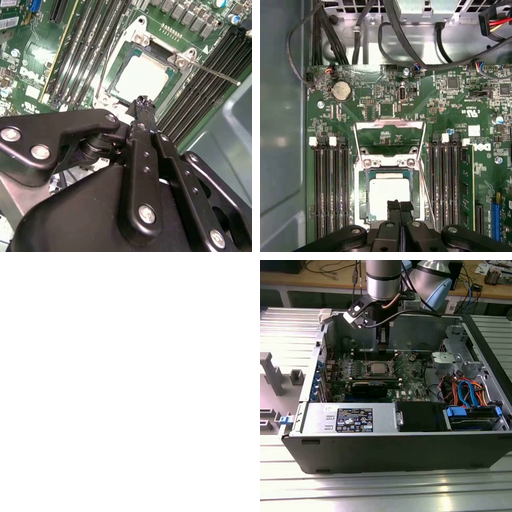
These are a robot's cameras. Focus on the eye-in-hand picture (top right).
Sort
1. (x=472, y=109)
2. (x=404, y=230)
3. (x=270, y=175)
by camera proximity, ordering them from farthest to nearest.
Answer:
(x=472, y=109) → (x=270, y=175) → (x=404, y=230)

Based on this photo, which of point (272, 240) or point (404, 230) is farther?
point (272, 240)

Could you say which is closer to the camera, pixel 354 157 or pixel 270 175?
pixel 270 175

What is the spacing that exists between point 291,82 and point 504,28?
0.810 feet

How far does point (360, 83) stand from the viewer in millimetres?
231

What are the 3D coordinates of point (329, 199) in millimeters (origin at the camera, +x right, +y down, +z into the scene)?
(-61, 80, 222)

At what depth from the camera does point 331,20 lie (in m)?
0.247

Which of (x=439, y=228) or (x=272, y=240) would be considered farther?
(x=439, y=228)

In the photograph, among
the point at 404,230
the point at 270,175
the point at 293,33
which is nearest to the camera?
the point at 404,230

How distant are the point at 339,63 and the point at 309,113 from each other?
68 mm

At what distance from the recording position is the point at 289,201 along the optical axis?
19.0 cm

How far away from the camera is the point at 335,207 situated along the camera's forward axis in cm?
22.2

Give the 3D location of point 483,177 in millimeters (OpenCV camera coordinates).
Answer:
(107, 57, 226)

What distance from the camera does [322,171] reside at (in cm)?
22.3

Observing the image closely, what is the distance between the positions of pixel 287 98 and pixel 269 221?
0.343 feet

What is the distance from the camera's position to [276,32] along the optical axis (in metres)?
0.173

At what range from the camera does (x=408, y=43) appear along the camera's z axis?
0.179m

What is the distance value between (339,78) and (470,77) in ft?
0.480

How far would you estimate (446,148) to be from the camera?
22.3 cm

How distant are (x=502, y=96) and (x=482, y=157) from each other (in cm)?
7.1

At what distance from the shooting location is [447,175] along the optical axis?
22.3 centimetres

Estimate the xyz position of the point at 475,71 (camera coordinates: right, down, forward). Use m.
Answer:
(0.100, -0.061, 0.232)

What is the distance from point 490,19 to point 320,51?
0.185 metres
